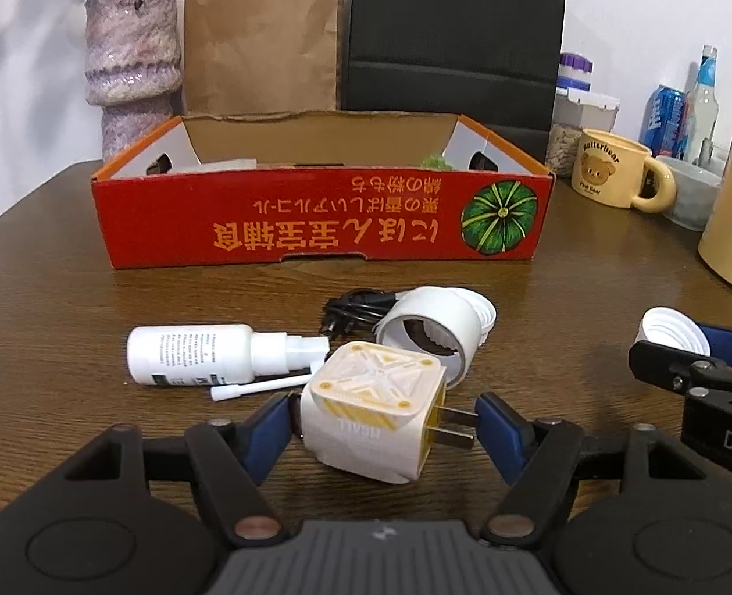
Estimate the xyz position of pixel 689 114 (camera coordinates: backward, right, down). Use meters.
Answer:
(-0.525, 0.532, -0.304)

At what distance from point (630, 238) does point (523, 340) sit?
0.786ft

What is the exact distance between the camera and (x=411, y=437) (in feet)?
0.413

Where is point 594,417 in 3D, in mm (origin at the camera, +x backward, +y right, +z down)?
(-190, 113, 60)

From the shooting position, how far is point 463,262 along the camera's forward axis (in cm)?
31.5

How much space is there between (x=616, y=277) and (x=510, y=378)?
172mm

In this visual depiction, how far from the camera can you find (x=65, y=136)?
0.550 meters

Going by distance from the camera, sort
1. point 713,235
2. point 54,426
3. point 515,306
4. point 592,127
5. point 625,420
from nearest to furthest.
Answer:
point 54,426, point 625,420, point 515,306, point 713,235, point 592,127

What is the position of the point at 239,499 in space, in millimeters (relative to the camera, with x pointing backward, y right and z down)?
(-68, -22, 35)

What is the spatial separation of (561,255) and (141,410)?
0.324 meters

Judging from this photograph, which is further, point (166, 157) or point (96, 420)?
point (166, 157)

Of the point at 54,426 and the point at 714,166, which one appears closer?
the point at 54,426

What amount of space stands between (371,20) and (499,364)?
1.312ft

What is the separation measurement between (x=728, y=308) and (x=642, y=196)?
0.752 ft

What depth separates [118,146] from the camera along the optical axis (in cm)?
46.8

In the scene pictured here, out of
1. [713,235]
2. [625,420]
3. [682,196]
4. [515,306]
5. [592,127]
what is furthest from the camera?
[592,127]

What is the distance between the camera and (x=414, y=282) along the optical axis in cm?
28.8

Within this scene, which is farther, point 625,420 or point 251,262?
point 251,262

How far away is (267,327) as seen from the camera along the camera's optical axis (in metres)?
0.241

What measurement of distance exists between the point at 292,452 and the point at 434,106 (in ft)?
1.403

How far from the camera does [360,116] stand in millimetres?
456

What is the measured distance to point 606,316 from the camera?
0.870 ft

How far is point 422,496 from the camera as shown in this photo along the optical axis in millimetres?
156
